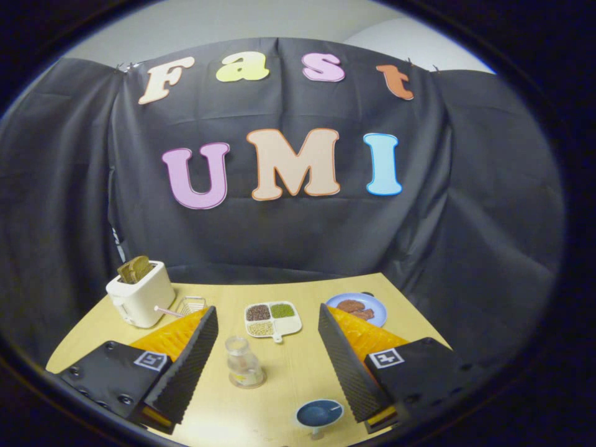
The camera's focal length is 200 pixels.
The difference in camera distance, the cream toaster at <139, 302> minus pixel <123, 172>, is -26.8 cm.
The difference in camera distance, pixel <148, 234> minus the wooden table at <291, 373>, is 40.0 cm.
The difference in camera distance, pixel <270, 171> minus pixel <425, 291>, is -21.7 cm.
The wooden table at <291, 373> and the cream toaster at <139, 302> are 42.4 cm apart.
